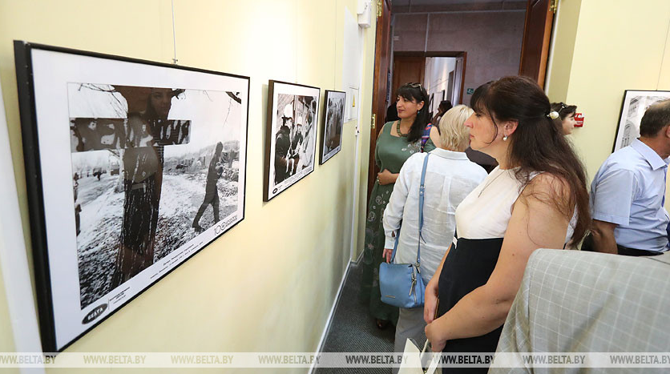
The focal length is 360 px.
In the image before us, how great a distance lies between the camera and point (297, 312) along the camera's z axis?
2.16m

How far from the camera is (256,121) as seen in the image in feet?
4.36

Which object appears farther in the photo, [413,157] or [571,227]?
[413,157]

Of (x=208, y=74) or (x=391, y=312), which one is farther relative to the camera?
(x=391, y=312)

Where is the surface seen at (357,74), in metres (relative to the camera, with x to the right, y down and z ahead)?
(0.22, -1.09, 3.50)

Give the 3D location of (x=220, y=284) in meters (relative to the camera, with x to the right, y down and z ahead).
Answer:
(-0.37, 0.31, 1.16)

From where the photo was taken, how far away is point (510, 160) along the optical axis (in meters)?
1.34

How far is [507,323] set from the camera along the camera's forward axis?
30.2 inches

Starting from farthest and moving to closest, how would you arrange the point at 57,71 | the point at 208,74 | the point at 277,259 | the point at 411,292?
the point at 411,292 → the point at 277,259 → the point at 208,74 → the point at 57,71

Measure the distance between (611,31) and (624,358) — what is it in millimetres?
4043

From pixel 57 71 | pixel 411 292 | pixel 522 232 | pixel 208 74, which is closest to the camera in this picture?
pixel 57 71

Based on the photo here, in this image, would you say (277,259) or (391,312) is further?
(391,312)

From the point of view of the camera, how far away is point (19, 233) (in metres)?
0.52

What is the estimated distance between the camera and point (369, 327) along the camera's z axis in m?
3.26

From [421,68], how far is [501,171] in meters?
8.00

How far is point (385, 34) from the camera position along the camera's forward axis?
443 centimetres

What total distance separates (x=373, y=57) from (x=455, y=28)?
4350 millimetres

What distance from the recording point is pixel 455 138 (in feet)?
7.09

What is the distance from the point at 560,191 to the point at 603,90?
320 centimetres

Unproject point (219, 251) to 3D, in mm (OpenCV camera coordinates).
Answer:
(-359, 200, 1133)

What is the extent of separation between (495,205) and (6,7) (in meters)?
1.36

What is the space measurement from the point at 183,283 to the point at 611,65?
4250 mm

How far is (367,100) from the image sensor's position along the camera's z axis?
163 inches
